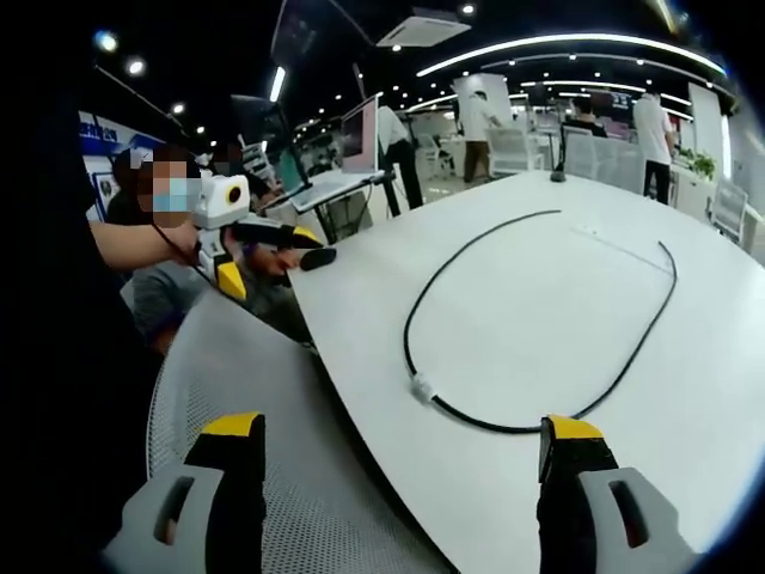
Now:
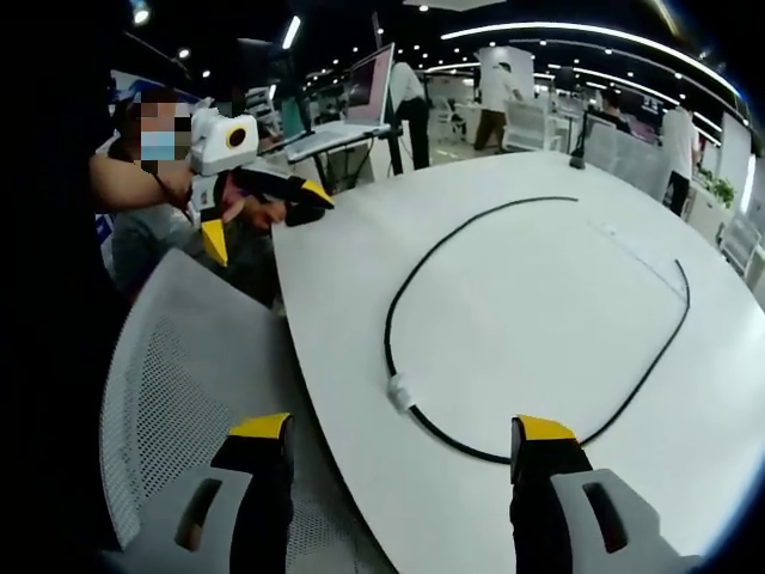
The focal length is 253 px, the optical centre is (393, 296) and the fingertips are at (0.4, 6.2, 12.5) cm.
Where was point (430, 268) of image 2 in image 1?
[436, 289]
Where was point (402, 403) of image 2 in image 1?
[425, 395]
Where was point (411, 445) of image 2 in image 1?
[436, 429]
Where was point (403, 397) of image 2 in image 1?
[426, 390]
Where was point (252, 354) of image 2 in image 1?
[288, 382]
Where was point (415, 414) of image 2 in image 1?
[437, 402]
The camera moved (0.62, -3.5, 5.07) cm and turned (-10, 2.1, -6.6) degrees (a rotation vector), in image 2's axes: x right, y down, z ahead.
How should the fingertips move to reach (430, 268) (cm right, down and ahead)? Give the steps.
Same point in image 1: (436, 289)
Lens distortion: small
Without the rotation = (436, 289) rotated by (10, -2.1, 6.6) degrees = (430, 249)
Shift in y = 249 - 268 = -19 px
Pixels from centre = 249 - 296 = -47 px
Depth = (focal length * move down - pixels from centre * move ahead) / shift = (253 * (-3.5) - (-47) * 5.07) / (-19) = (-885.5 - (-238.29)) / (-19) = -647.21 / (-19) = 34.1 cm
Right of the camera = (x - centre x) * depth / focal length = (430 - 393) * 34.1 / 253 = 5.0 cm
Down from the camera = (y - centre y) * depth / focal length = (268 - 296) * 34.1 / 253 = -3.8 cm
Offset = (right, down, depth) - fingertips = (5.0, -3.8, 34.1) - (0.4, 6.2, 12.5) = (4.6, -10.0, 21.6) cm
Between the fingers? no
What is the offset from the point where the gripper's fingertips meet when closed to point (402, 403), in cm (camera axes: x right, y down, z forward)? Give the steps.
Same point in image 1: (425, 395)
Lens distortion: small
Without the rotation = (425, 395) rotated by (10, -2.1, 6.6) degrees = (406, 349)
Shift in y = 349 - 403 = -54 px
Pixels from centre = 349 - 296 = 53 px
Depth = (focal length * move down - pixels from centre * move ahead) / shift = (253 * (-3.5) - 53 * 5.07) / (-54) = (-885.5 - 268.71) / (-54) = -1154.21 / (-54) = 21.4 cm
Right of the camera ~ 0.8 cm
Down from the camera ~ 9.7 cm
Offset = (right, down, depth) - fingertips = (0.8, 9.7, 21.4) - (0.4, 6.2, 12.5) = (0.4, 3.5, 8.9) cm
Between the fingers? no
